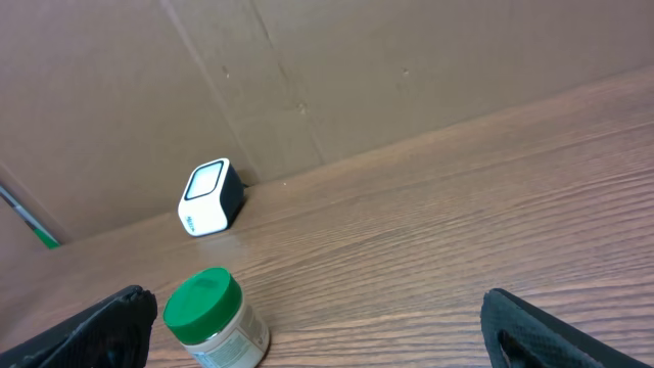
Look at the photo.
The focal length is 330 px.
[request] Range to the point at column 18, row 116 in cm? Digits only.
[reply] 70.9
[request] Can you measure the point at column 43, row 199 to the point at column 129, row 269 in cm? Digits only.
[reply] 43.6
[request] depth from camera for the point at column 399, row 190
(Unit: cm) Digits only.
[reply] 47.0
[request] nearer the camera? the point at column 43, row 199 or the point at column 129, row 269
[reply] point at column 129, row 269
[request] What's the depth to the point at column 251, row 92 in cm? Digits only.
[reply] 60.8
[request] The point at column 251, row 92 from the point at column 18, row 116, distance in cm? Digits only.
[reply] 53.6
